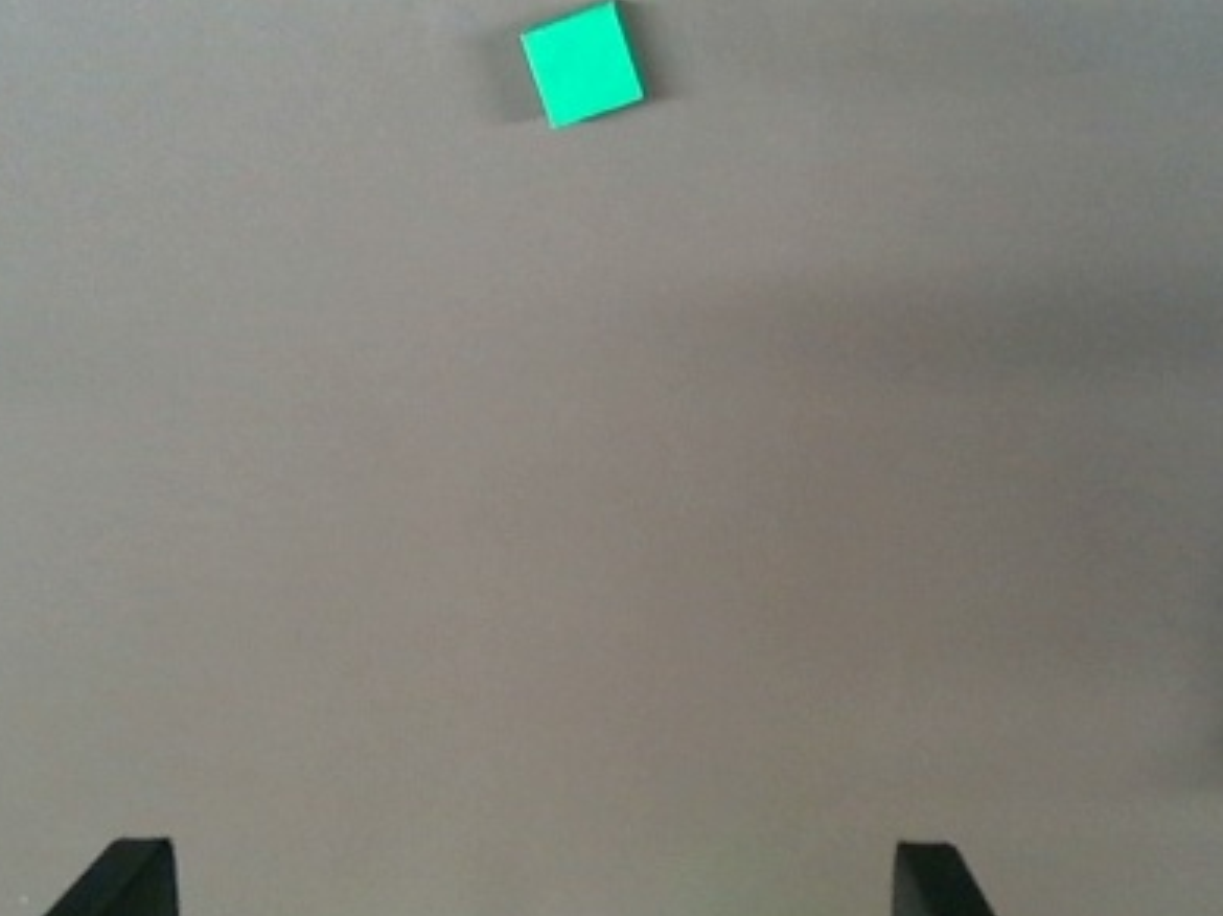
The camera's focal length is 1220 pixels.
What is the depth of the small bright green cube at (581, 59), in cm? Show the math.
Physical span: about 3.5 cm
Edge pixels: (567, 16), (600, 115)
Span in the image = sqrt((600 - 567)^2 + (115 - 16)^2) = 104 px
Distance from the camera = focal length * physical span / span in the image = 1220 * 3.5 / 104 = 41.1 cm
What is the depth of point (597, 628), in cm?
56.5
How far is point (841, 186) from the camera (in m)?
0.478
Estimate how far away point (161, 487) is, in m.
0.542
